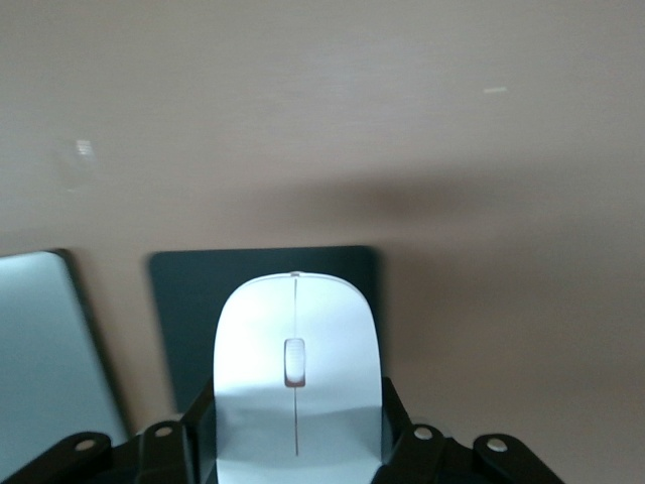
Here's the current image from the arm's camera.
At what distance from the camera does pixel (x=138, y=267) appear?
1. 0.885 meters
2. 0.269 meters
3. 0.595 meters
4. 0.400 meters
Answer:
2
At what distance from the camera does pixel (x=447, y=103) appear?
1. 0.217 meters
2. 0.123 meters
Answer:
1
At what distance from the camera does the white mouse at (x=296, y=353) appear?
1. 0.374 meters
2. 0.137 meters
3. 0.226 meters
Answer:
2
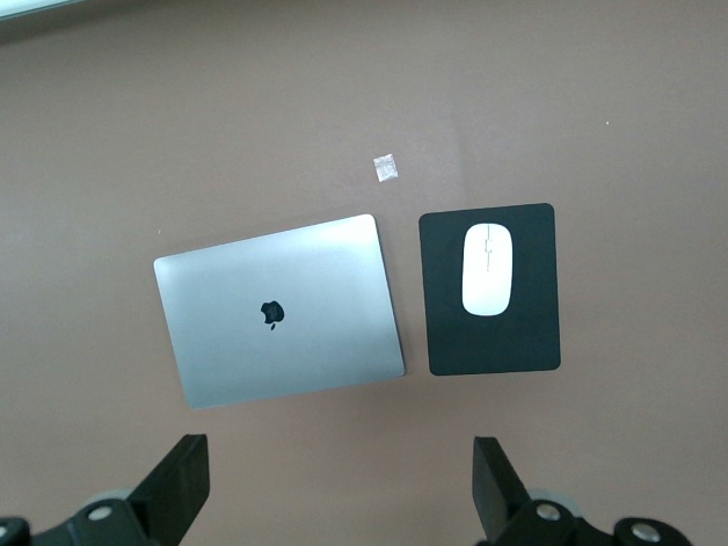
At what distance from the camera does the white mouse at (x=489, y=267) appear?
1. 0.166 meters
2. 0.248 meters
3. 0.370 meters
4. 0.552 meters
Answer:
4
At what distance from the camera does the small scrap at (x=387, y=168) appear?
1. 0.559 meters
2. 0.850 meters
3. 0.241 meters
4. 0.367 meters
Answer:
1
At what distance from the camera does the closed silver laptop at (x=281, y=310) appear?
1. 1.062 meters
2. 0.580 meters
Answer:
2
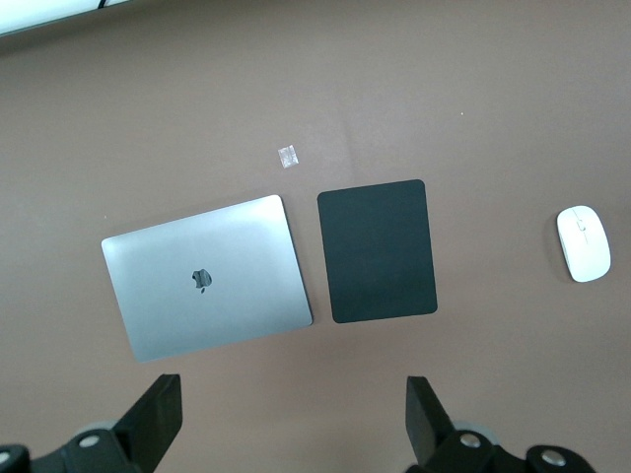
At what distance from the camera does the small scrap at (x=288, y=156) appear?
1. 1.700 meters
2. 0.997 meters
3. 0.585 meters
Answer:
3
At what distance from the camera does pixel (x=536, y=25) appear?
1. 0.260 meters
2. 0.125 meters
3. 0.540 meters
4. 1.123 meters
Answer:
3
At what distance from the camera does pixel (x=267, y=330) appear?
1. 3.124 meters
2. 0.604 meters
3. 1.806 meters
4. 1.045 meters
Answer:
2
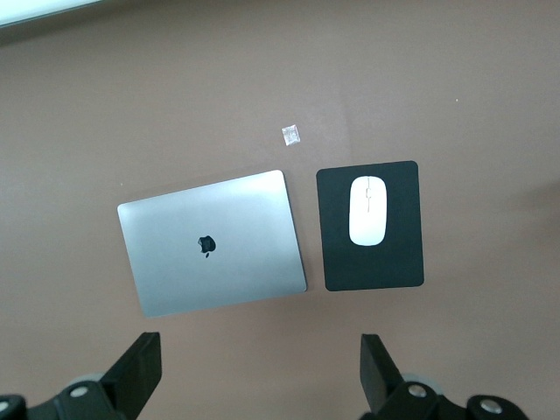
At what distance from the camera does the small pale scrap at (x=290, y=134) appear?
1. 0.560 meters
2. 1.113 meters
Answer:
1
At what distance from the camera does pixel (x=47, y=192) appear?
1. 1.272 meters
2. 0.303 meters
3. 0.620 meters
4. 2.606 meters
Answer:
3
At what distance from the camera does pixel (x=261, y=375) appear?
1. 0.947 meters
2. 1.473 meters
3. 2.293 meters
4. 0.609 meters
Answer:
4
